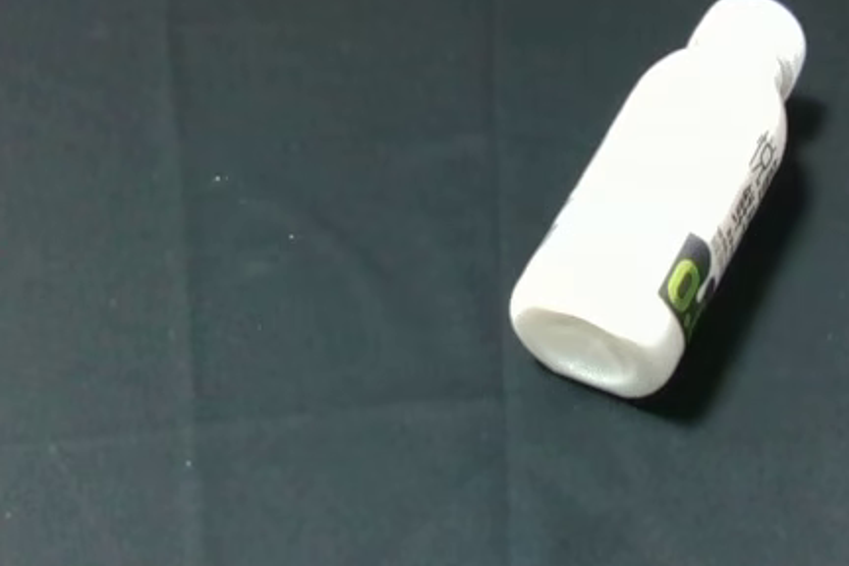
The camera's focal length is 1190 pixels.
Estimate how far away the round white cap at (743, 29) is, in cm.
42.2
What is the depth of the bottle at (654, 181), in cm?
39.9
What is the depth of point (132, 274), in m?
0.431
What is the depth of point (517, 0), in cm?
49.0
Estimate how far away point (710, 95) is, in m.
0.398
